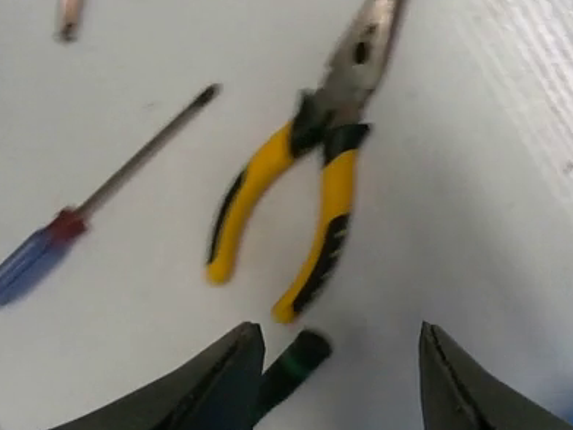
how much further does the gripper need to advance to be level with the pliers @ (329,111)
No need to be exact.
=> ~121 mm
For this frame, decide whether the end effector is aligned with the pliers @ (329,111) to within 30 mm.
=> yep
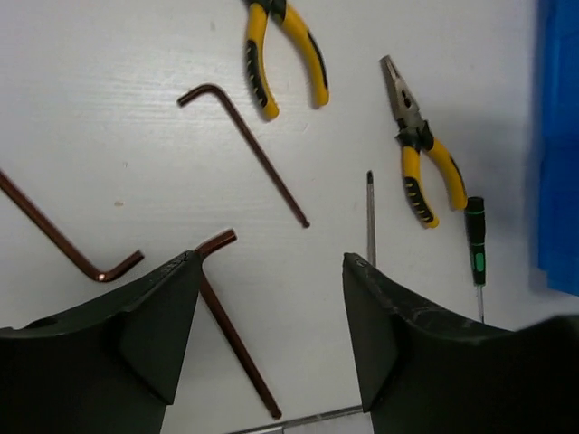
how much further does the gripper need to advance to be level with the brown hex key @ (228,237)
No need to be exact.
=> ~90 mm
For this frame, decide whether the end effector is aligned with the brown hex key @ (228,237) to within 40 mm.
=> nope
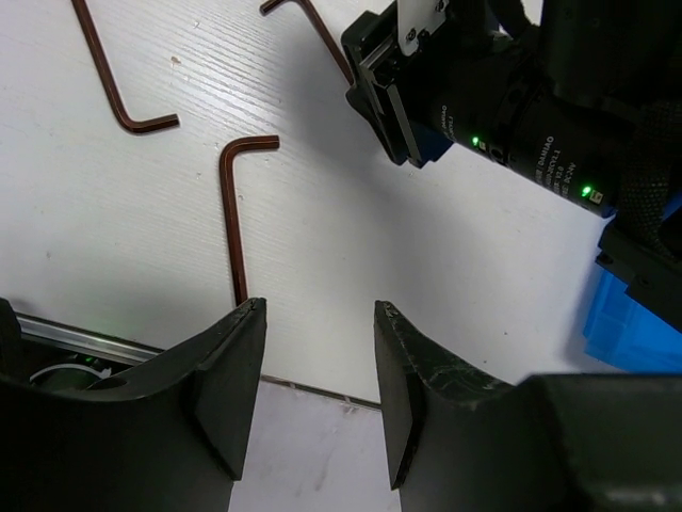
how much further does the gripper need to advance to be level with the brown hex key @ (168,122)
No need to be exact.
=> ~181 mm
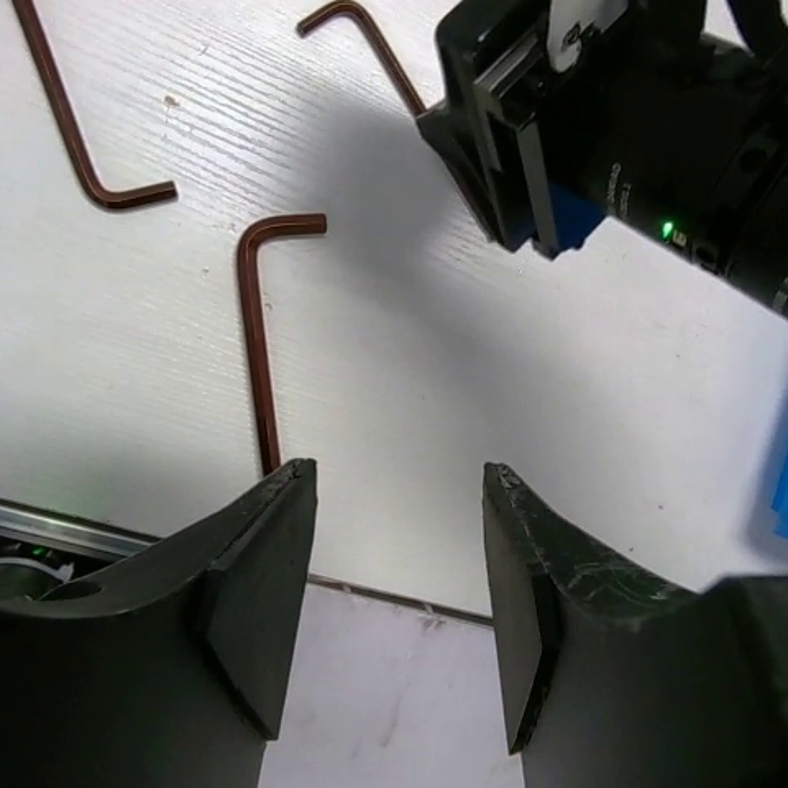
how much further does the gripper need to advance to be level with the brown hex key @ (396,77)
No need to be exact.
=> ~256 mm
